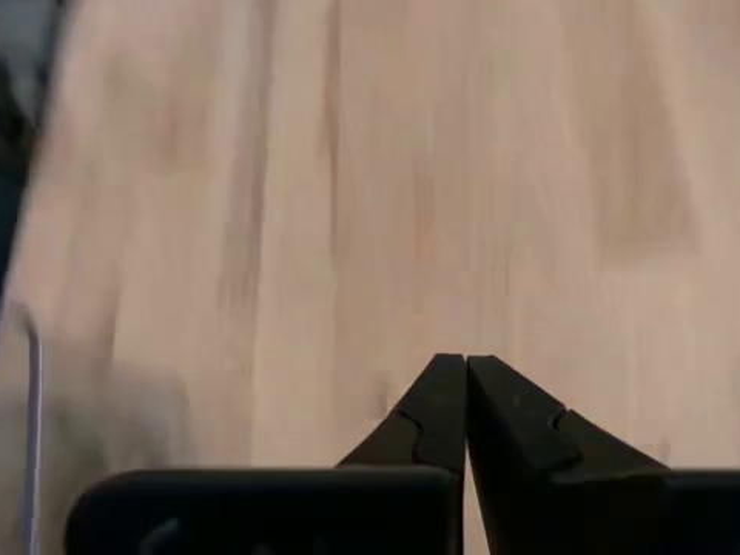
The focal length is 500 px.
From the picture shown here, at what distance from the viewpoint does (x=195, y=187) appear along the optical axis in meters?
0.351

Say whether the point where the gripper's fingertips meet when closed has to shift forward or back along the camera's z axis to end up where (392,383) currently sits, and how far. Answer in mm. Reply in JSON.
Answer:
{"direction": "forward", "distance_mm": 152}

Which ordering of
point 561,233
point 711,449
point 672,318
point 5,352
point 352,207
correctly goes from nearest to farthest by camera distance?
point 711,449
point 672,318
point 561,233
point 352,207
point 5,352

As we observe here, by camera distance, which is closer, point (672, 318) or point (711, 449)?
point (711, 449)

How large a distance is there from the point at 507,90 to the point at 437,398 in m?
0.274

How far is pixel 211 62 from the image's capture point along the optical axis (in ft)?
1.293

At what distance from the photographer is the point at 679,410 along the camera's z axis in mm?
213

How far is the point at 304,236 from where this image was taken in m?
0.309

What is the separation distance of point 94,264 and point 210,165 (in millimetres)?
101

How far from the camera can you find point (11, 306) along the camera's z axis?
0.361 m

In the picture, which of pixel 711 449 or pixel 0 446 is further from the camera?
pixel 0 446

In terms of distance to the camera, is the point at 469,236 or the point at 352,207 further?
the point at 352,207

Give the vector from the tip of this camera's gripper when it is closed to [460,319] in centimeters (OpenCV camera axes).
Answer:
(2.7, 0.3, 15.3)

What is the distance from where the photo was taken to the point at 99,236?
1.182 feet

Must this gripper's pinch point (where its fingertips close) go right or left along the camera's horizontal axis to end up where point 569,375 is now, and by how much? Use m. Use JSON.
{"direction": "right", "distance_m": 0.076}

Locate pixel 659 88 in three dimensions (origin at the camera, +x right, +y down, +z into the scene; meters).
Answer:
(0.167, -0.109, 0.274)

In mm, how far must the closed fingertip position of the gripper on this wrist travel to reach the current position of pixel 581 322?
158

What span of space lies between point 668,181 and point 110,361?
339 mm

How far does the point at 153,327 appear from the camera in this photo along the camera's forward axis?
318mm

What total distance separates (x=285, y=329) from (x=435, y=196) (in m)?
0.115

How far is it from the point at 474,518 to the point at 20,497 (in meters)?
0.257

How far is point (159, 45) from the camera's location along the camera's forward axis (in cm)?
42.1

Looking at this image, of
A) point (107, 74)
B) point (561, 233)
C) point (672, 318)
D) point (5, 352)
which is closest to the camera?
point (672, 318)

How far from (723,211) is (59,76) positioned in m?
0.505

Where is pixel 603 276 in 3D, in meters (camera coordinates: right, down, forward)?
(0.119, 0.000, 0.245)

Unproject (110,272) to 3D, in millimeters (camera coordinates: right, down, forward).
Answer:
(-171, -3, 345)

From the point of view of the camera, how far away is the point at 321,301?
0.950 feet
